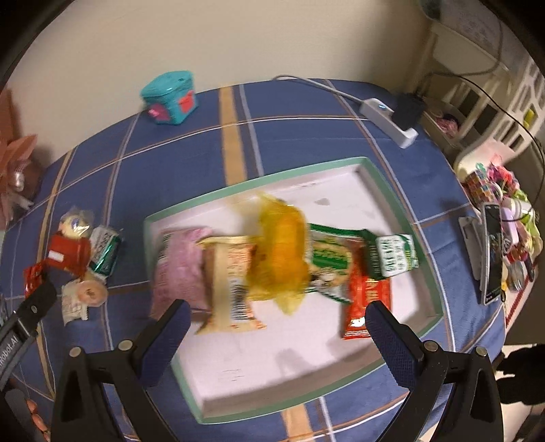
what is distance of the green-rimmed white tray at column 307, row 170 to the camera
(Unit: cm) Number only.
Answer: 24.3
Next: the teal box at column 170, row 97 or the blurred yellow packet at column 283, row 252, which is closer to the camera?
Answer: blurred yellow packet
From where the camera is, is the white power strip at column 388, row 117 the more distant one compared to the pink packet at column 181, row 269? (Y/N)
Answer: Y
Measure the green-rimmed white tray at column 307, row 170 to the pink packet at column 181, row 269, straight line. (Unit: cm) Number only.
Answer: 17.9
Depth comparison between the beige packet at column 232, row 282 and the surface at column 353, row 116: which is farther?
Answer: surface at column 353, row 116
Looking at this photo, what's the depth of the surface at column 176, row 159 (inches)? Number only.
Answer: 10.8
